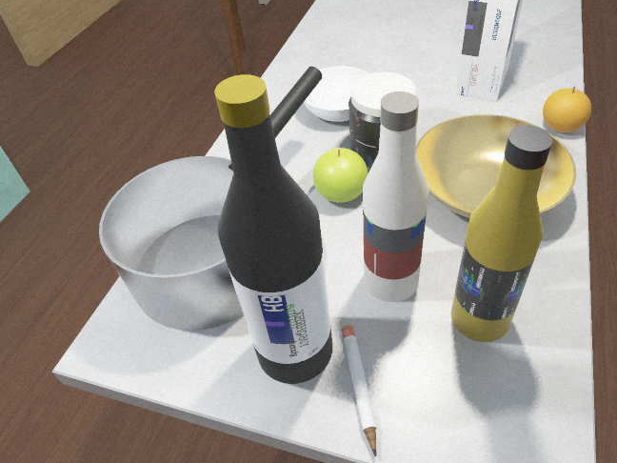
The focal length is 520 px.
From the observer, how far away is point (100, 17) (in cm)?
255.8

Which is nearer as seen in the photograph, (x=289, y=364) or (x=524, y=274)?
(x=524, y=274)

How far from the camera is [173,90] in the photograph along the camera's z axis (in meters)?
2.069

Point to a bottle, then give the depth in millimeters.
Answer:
(394, 204), 449 millimeters

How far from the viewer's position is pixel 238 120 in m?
0.305

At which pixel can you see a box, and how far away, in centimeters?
(491, 25), 69.5 centimeters

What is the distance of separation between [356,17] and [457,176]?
0.477m

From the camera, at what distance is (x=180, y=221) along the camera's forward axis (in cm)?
65.2

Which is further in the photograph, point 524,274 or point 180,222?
point 180,222

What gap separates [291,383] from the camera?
1.651 feet

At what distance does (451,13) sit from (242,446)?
0.970 metres

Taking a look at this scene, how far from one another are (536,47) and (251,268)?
0.739 meters

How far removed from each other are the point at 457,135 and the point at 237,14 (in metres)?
1.696

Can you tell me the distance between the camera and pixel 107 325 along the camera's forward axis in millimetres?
568

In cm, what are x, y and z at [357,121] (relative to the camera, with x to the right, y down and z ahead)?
(6.2, -13.8, 65.1)

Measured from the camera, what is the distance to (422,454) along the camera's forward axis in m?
0.449

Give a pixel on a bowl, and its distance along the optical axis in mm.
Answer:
[476,161], 682 mm

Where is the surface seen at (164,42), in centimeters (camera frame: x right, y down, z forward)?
(-64.0, -84.0, 234.2)

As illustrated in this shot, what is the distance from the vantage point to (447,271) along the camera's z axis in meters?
0.575

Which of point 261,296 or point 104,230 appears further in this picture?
point 104,230
